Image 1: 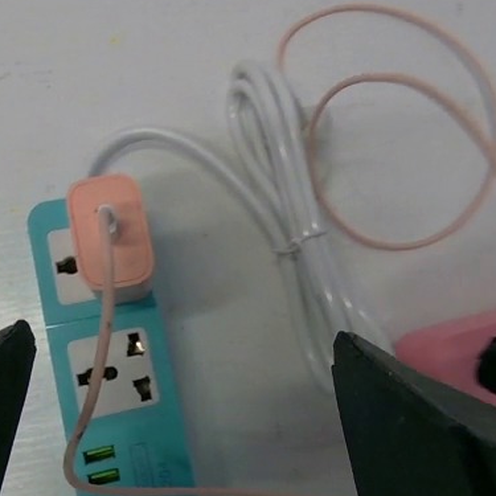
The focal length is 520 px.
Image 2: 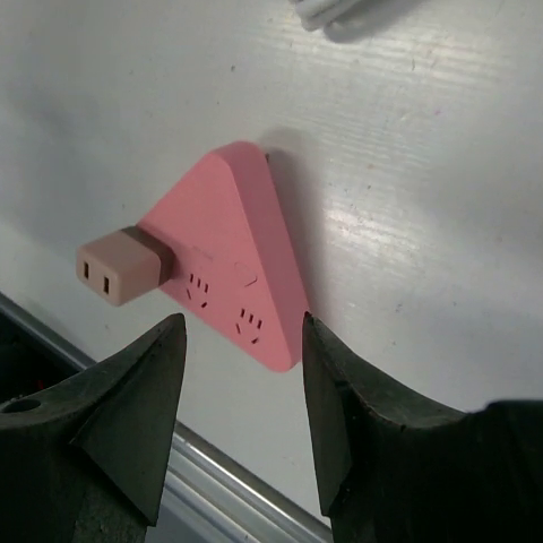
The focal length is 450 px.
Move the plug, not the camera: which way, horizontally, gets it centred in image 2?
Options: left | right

right

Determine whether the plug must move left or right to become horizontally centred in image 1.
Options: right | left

right

